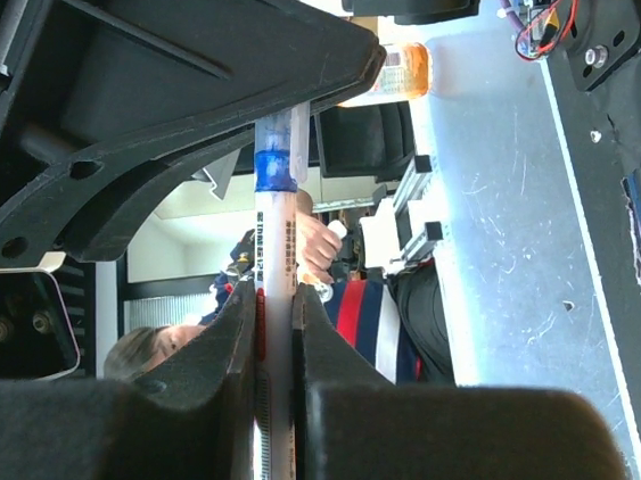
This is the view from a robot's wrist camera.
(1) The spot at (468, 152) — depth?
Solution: The spot at (468, 152) sits about 59.5 centimeters away.
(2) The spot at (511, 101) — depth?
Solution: The spot at (511, 101) sits about 45.8 centimeters away.
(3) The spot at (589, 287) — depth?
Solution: The spot at (589, 287) sits about 36.5 centimeters away.
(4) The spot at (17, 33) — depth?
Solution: The spot at (17, 33) sits about 11.6 centimeters away.
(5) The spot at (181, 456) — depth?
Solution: The spot at (181, 456) sits about 5.7 centimeters away.
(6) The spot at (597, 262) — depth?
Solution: The spot at (597, 262) sits about 35.2 centimeters away.
